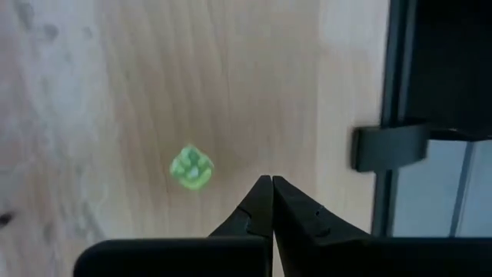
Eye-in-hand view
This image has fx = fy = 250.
Do you know how wide the tiny green die is, in centimeters?
1.9 cm
